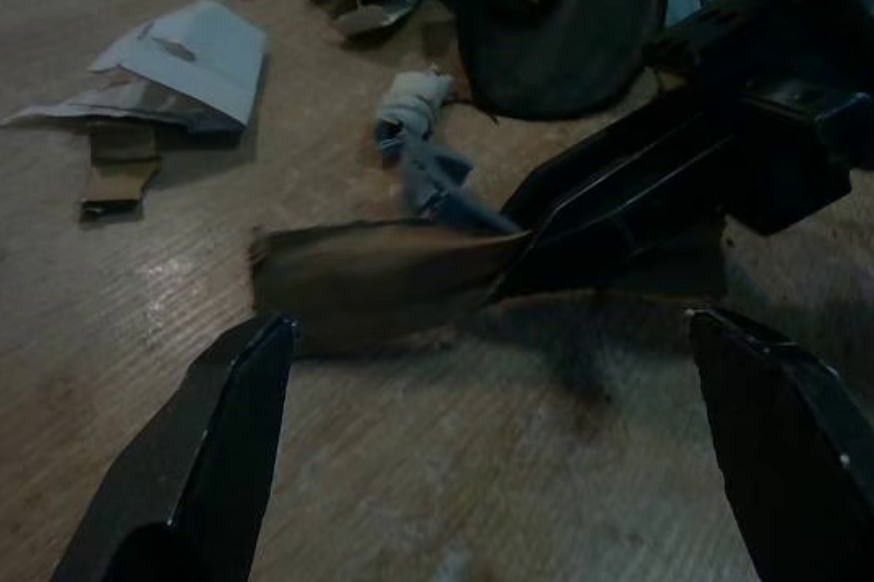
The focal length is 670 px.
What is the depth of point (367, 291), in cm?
18.5
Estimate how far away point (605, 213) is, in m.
0.18
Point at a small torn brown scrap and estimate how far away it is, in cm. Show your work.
Position in the image: (127, 159)
Edge pixels: (89, 168), (152, 175)
Apparent size = √((152 - 89)² + (175 - 168)²) = 63 px
True size ≈ 2.3 cm
Distance from the camera = focal length · true size / apparent size = 670 · 2.3 / 63 = 24.5 cm
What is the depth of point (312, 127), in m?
0.27
